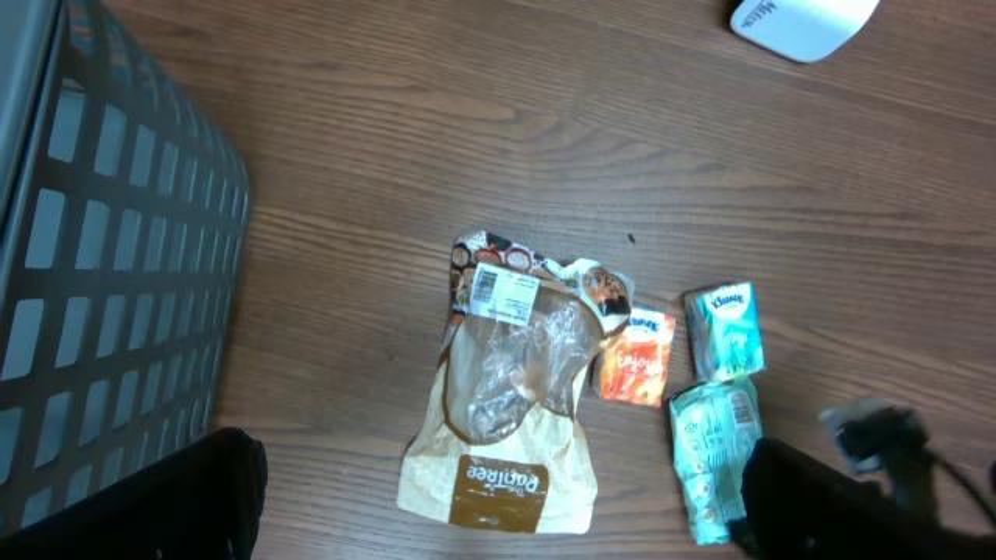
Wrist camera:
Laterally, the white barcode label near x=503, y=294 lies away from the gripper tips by 0.002 m to the right.
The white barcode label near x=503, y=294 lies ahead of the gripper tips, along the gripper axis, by 0.264 m.
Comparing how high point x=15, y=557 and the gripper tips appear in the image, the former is lower.
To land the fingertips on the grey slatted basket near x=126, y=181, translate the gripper 0.154 m to the left, 0.018 m up and 0.133 m forward.
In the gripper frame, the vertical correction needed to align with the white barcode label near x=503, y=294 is 0.103 m down.
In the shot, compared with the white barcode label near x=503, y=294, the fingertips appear lower.
